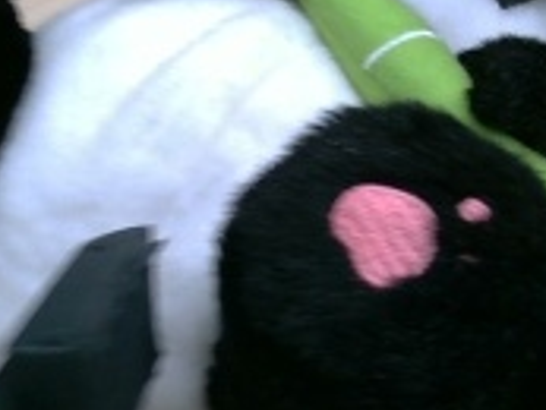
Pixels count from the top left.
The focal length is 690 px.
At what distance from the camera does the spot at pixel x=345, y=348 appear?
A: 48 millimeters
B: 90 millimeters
B
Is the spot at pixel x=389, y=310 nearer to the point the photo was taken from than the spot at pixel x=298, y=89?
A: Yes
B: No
A
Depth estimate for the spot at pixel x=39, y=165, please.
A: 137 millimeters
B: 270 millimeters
A
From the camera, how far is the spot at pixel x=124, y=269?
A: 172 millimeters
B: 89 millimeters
B
